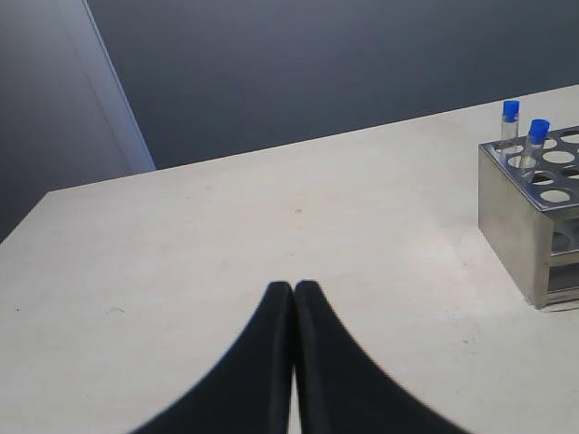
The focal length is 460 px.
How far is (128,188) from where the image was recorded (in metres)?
0.697

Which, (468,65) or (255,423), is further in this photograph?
(468,65)

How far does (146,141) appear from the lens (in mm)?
1030

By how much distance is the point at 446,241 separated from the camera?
1.452 feet

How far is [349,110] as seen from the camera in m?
1.017

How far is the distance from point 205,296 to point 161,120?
2.178ft

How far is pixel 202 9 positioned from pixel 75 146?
41.0 cm

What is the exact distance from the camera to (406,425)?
2.44 inches

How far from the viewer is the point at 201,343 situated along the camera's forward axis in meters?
0.398

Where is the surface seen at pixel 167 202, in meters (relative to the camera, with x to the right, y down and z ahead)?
(-0.169, -0.021, 0.634)

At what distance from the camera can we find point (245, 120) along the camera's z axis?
1.017m

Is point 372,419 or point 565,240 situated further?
point 565,240

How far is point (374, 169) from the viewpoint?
0.591 metres

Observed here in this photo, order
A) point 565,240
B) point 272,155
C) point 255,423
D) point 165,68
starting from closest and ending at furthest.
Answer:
point 255,423
point 565,240
point 272,155
point 165,68

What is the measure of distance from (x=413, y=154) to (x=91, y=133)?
719 millimetres

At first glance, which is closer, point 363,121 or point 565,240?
point 565,240

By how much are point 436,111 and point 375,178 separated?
56.4cm

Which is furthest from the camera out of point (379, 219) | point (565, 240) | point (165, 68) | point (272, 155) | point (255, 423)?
point (165, 68)

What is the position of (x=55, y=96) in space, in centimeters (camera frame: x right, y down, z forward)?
(-48.9, -25.2, 95.5)

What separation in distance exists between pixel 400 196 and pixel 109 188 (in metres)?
0.447

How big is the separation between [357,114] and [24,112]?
28.28 inches

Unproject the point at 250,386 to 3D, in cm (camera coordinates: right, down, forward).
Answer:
(-0.6, 2.6, 7.2)

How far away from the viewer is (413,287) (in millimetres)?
400
